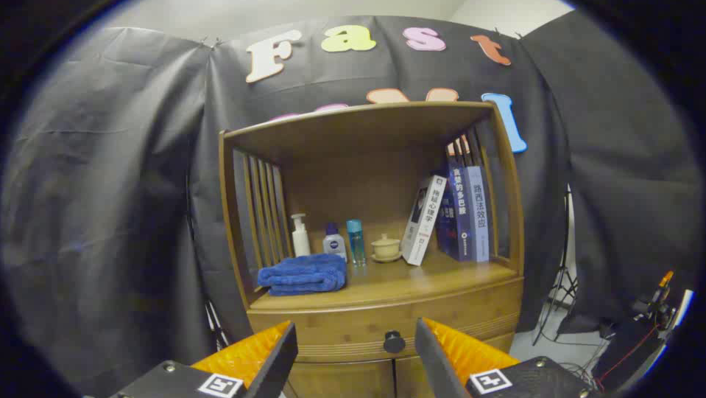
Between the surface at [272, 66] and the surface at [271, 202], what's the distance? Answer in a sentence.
Measured in 3D, the distance from the surface at [272, 66] to the surface at [271, 202] is 0.701 m.

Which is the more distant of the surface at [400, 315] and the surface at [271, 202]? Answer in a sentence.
Of the surface at [400, 315] and the surface at [271, 202], the more remote from the camera is the surface at [271, 202].

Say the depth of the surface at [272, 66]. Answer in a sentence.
From the viewpoint of this photo, the surface at [272, 66] is 0.836 m away.

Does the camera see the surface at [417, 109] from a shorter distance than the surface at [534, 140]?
yep

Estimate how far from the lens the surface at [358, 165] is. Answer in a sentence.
Seen from the camera, the surface at [358, 165] lies at a depth of 0.769 m.

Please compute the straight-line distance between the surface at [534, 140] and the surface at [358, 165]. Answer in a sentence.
Between the surface at [534, 140] and the surface at [358, 165], the distance is 0.763 m.

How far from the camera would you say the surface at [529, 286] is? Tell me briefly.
The surface at [529, 286] sits 0.776 m from the camera.

